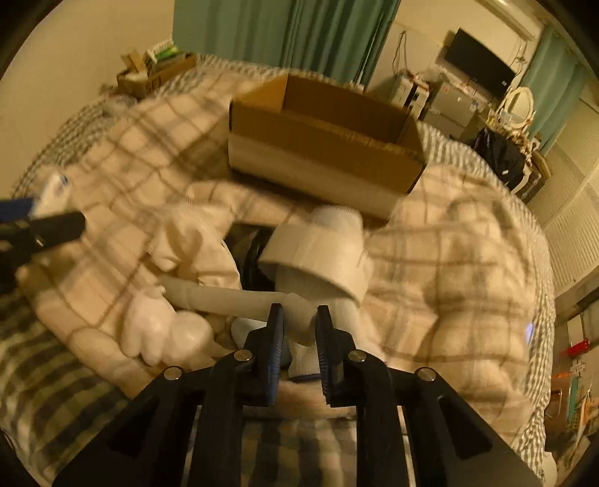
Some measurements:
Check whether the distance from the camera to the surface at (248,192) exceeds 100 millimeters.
Yes
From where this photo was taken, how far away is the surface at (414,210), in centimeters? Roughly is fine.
26
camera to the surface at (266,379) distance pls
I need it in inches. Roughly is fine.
3
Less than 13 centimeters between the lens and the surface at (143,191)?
No
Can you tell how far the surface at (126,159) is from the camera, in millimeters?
214
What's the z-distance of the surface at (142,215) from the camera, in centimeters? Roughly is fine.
18
